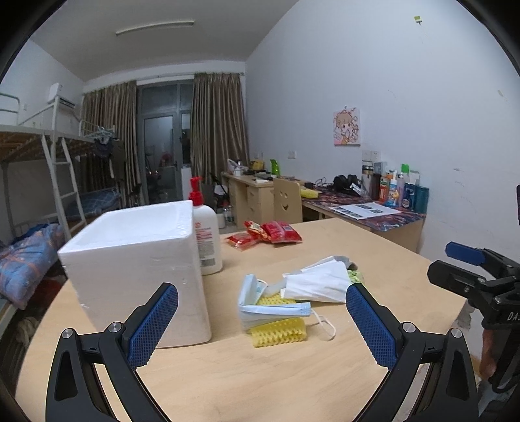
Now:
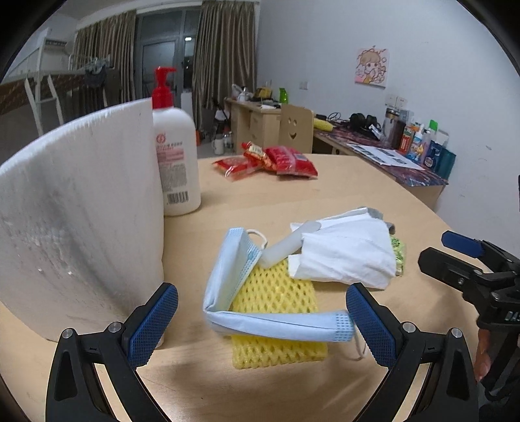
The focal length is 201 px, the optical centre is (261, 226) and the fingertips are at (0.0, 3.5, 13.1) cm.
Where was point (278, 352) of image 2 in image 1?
[277, 333]
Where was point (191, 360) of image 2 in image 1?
[229, 345]
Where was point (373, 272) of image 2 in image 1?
[333, 291]
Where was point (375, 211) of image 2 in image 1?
[343, 257]
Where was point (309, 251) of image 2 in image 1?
[291, 282]
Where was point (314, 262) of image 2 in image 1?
[294, 288]
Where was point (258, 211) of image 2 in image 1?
[261, 268]
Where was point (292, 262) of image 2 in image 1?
[283, 291]
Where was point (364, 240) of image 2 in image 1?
[326, 273]
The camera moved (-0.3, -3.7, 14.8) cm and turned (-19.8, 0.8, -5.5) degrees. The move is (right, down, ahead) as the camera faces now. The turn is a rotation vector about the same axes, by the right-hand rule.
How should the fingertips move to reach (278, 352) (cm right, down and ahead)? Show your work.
Same point in image 1: (277, 333)
Lens distortion: significant, but it mostly cancels in the depth
Corrected for the turn = (277, 333) rotated by (19.8, -0.8, 5.5) degrees = (266, 256)
Parallax in y = 256 − 352 = -96 px
Pixels from centre = 256 − 226 = 30 px
Depth = (focal length × move down − pixels from centre × move ahead) ÷ parallax = (201 × (-3.7) − 30 × 14.8) ÷ (-96) = (-743.7 − 444) ÷ (-96) = -1187.7 ÷ (-96) = 12.4 cm
Right of the camera ≈ 1.2 cm
Down from the camera ≈ 9.1 cm
Offset = (right, down, depth) − fingertips = (1.2, 9.1, 12.4) − (0.0, 3.5, 13.1) = (1.2, 5.6, -0.7) cm
Between the fingers? no
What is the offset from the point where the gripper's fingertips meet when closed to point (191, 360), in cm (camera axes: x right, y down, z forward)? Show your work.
Same point in image 1: (229, 345)
Lens distortion: significant, but it mostly cancels in the depth
Corrected for the turn = (229, 345) rotated by (19.8, -0.8, 5.5) degrees = (223, 262)
Parallax in y = 262 − 360 = -98 px
Pixels from centre = 262 − 226 = 36 px
Depth = (focal length × move down − pixels from centre × move ahead) ÷ parallax = (201 × (-3.7) − 36 × 14.8) ÷ (-98) = (-743.7 − 532.8) ÷ (-98) = -1276.5 ÷ (-98) = 13.0 cm
Right of the camera ≈ -5.8 cm
Down from the camera ≈ 11.0 cm
Offset = (right, down, depth) − fingertips = (-5.8, 11.0, 13.0) − (0.0, 3.5, 13.1) = (-5.8, 7.5, -0.1) cm
Between the fingers? no
